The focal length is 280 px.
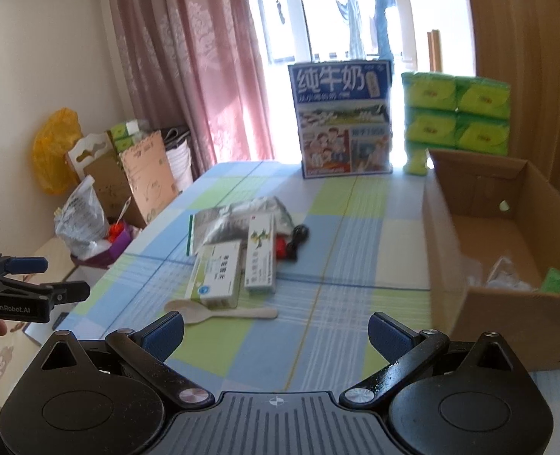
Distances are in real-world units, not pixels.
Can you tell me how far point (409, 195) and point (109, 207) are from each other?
1.264 meters

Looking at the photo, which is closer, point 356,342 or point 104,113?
point 356,342

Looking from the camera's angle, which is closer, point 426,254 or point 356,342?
point 356,342

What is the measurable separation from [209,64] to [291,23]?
1.801ft

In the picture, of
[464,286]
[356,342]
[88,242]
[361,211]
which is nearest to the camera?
[464,286]

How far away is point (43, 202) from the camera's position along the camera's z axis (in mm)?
1267

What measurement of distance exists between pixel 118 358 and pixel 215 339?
0.285 m

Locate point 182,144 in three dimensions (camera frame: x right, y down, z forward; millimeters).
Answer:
(-573, -501, 1564)

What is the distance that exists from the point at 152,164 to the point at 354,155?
108.3 centimetres

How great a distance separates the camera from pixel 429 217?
1.314ft

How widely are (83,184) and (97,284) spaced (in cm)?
78.1

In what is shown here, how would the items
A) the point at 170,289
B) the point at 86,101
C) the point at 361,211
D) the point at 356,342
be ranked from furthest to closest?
the point at 86,101
the point at 361,211
the point at 170,289
the point at 356,342

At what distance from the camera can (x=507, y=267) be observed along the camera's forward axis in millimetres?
292

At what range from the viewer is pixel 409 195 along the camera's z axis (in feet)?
1.829

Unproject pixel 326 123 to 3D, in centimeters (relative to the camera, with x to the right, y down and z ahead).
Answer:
(10.3, -23.4, 59.8)

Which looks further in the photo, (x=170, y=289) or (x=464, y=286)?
(x=170, y=289)

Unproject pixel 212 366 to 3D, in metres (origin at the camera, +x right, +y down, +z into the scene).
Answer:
(-0.080, 0.163, 0.298)

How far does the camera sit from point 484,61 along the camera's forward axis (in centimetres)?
46.5

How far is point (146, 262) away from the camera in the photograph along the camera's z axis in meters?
0.496

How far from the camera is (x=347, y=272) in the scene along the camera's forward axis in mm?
402

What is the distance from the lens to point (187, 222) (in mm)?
595

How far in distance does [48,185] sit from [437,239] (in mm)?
1736

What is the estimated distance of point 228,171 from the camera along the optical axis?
79.7 centimetres
